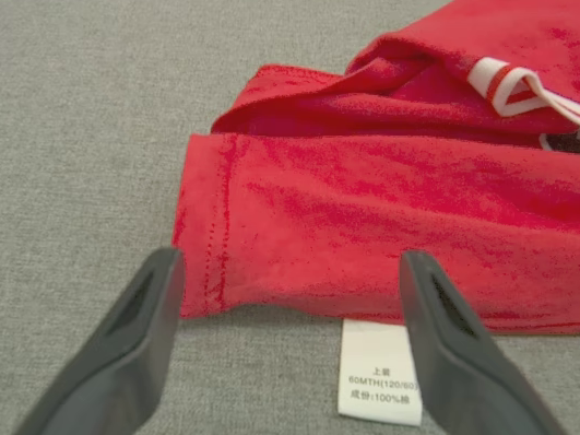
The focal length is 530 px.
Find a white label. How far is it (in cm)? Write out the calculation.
Position in the image: (379, 371)
Opposite edges: (378, 421), (385, 325)
Span in the image = √((385 − 378)² + (421 − 325)²) = 96 px
Actual span ≈ 3.2 cm
Distance from the camera = focal length × actual span / span in the image = 530 × 3.2 / 96 = 17.7 cm
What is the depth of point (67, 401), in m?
0.07
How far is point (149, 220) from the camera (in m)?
0.21
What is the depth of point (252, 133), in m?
0.21
